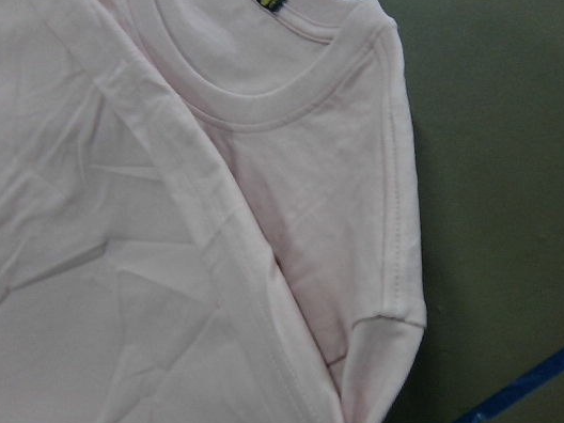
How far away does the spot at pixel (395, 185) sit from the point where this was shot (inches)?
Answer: about 8.6 inches
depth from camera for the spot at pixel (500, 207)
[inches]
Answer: about 10.0 inches
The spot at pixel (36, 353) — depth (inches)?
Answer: about 12.1 inches
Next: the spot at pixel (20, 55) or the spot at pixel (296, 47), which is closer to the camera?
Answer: the spot at pixel (296, 47)
